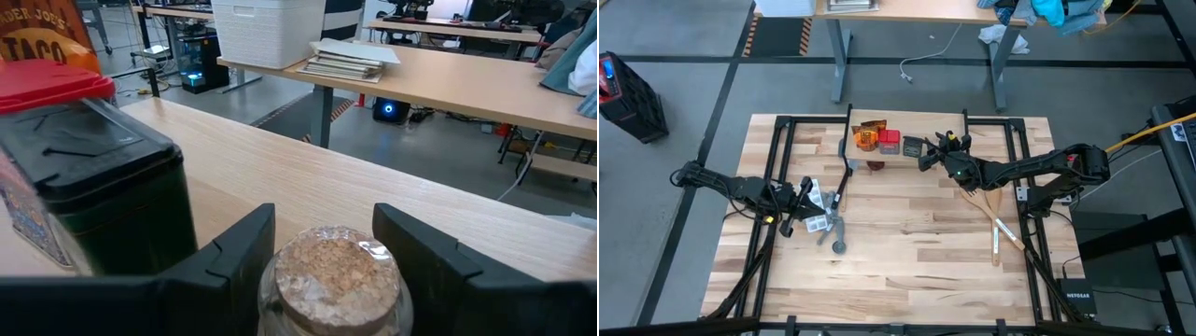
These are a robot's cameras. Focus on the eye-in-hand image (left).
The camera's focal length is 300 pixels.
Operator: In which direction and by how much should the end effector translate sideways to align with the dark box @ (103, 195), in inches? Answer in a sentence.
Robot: The horizontal offset in the image from the tool tip to the dark box @ (103, 195) is 2.1 in left.
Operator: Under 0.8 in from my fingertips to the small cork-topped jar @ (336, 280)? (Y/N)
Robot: N
